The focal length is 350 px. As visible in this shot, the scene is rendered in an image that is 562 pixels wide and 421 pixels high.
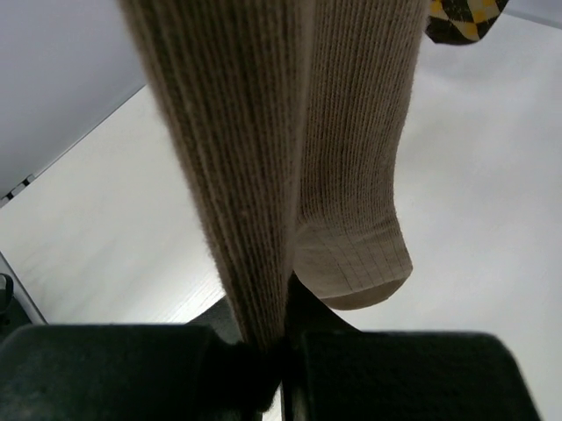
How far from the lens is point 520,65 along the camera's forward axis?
17.17 inches

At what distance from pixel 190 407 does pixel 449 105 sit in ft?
1.574

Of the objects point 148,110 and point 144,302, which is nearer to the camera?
point 144,302

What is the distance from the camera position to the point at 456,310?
0.321 m

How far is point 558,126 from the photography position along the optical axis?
387 mm

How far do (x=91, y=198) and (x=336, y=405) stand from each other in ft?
1.684

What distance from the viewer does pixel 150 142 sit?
19.52 inches

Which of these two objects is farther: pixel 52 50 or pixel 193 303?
pixel 52 50

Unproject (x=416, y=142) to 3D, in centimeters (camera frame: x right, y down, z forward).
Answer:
(16.3, -8.6, 41.3)

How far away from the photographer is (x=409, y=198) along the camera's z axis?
0.381 meters

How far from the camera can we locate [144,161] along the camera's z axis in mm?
481

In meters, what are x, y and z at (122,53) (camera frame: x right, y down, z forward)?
(-0.268, -0.270, 0.576)

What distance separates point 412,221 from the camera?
1.211 ft

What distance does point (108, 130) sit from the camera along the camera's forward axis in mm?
524

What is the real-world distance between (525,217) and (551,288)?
75 mm

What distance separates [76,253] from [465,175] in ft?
1.562

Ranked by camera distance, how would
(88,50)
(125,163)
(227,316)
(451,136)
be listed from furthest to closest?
(88,50), (125,163), (451,136), (227,316)
